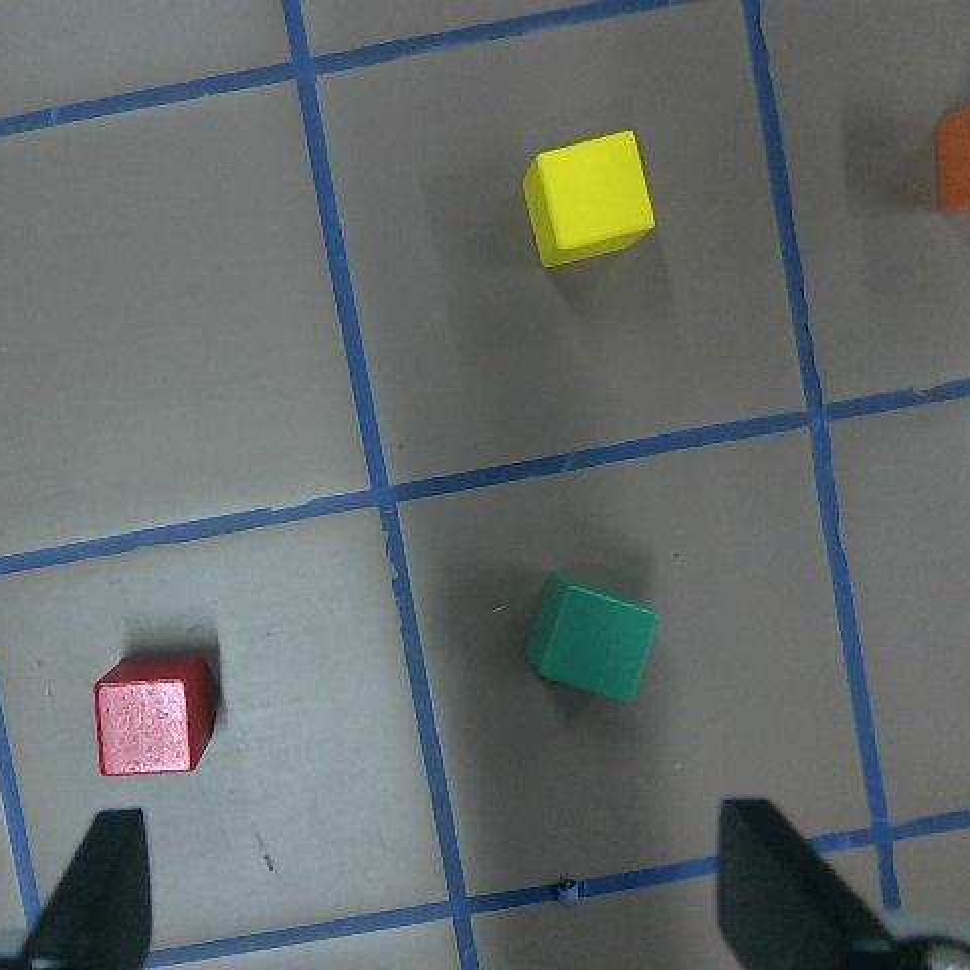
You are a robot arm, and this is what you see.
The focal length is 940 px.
Measure the width of the red block near (152, 702) from the image.
Answer: 6.3 centimetres
Please tell me the depth of the red block near (152, 702) as seen from the camera.
Answer: 48.1 centimetres
